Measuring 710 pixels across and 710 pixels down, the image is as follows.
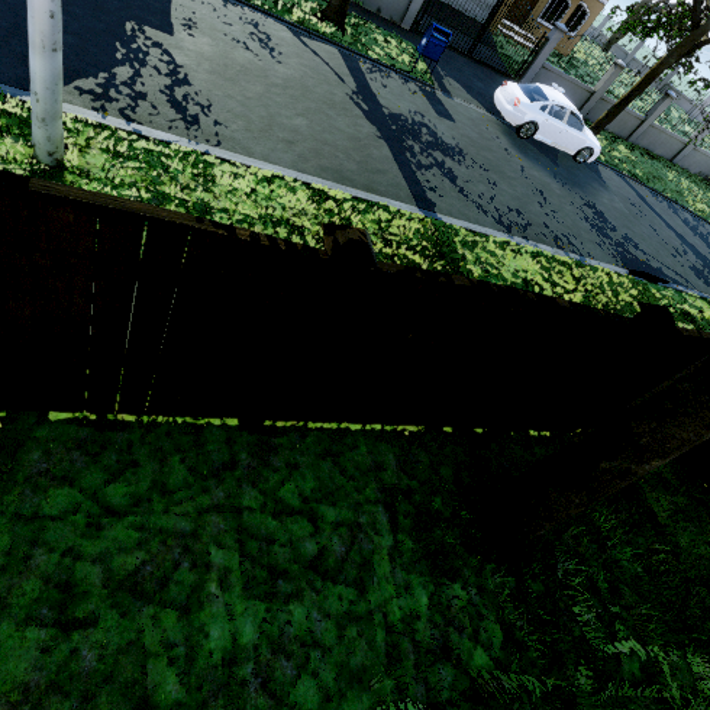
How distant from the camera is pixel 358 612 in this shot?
4.27 m

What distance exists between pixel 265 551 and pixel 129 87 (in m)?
7.43

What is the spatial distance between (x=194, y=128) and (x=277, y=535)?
21.5ft

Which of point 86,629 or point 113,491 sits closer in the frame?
point 86,629

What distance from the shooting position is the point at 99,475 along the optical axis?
4.03 metres

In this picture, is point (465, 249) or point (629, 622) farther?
point (465, 249)

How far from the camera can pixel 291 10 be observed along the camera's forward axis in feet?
40.5

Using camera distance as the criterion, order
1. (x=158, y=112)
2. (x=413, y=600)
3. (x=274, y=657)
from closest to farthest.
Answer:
(x=274, y=657), (x=413, y=600), (x=158, y=112)

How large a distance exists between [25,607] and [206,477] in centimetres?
144

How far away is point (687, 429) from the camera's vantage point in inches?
138

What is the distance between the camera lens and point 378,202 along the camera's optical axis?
27.8 feet

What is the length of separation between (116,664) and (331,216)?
6.28 metres

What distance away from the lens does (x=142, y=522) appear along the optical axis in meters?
3.97

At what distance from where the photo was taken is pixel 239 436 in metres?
4.75

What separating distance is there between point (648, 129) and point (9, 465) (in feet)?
89.7

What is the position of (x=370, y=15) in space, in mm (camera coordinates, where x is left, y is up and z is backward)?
(-547, 11748, -14999)

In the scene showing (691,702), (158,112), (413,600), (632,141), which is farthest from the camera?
(632,141)

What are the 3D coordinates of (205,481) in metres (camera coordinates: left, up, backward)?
(1.34, -1.12, -4.36)

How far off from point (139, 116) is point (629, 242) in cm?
1326

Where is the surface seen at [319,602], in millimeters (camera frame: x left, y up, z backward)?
(290, -2087, -4184)

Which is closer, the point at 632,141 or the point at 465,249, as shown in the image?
the point at 465,249

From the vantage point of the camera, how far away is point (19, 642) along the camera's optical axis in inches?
129

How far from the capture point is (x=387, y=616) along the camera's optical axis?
4354 mm
